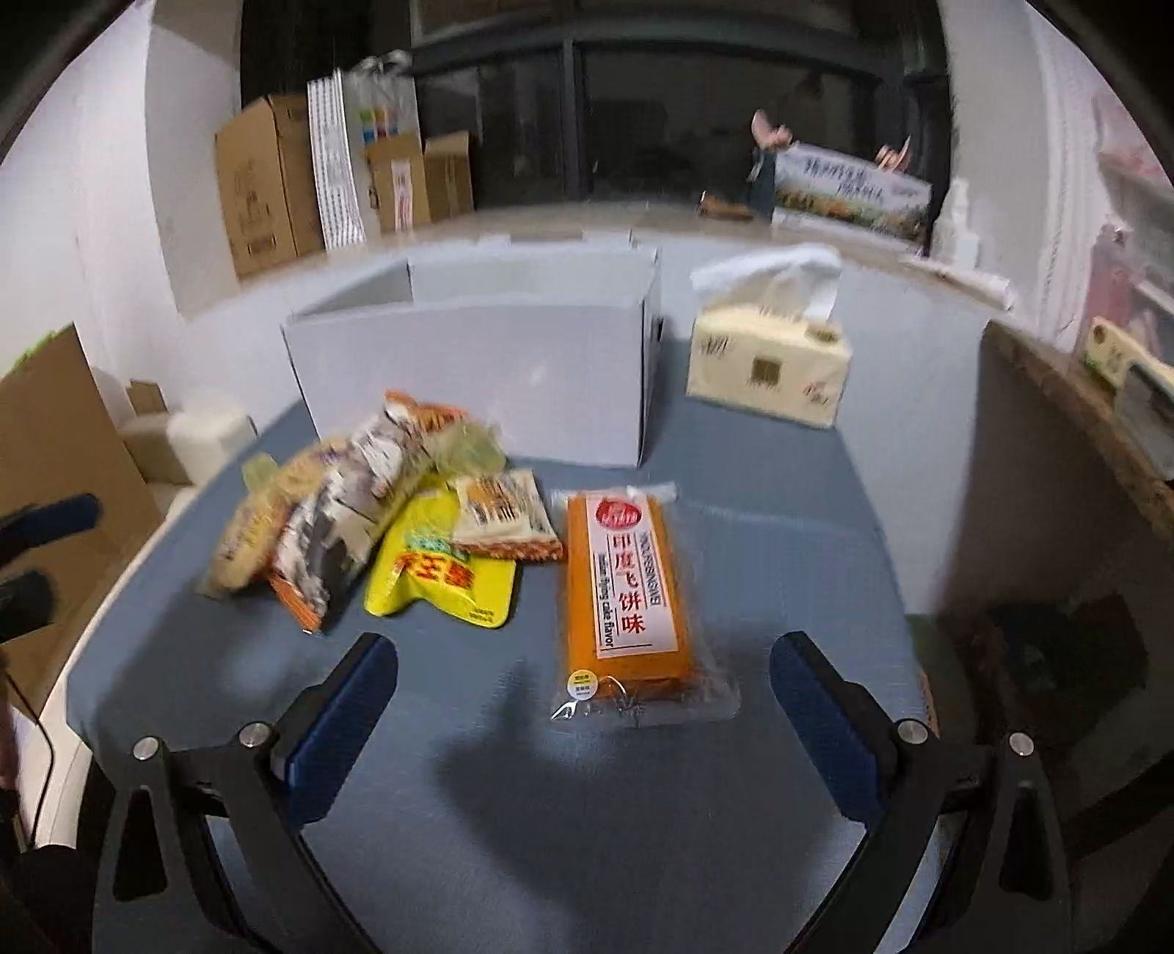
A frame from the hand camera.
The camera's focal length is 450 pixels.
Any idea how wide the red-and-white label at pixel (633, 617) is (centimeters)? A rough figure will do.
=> 4 centimeters
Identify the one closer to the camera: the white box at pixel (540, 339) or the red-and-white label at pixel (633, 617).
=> The red-and-white label
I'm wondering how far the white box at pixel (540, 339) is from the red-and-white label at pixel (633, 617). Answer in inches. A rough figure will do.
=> 7 inches
